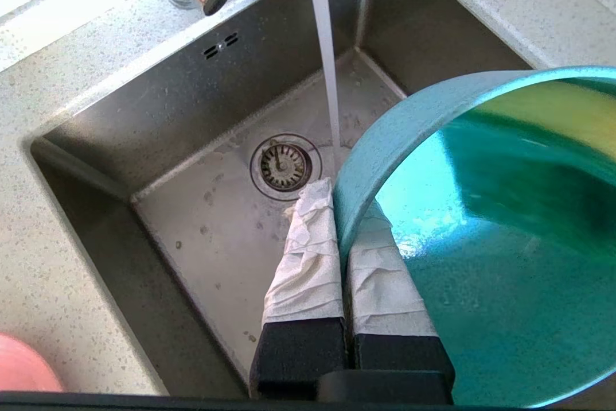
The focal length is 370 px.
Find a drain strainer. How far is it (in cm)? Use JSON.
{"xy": [285, 156], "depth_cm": 60.4}
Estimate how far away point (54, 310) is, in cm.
33.4
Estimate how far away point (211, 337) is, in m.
0.517
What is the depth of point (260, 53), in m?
0.523
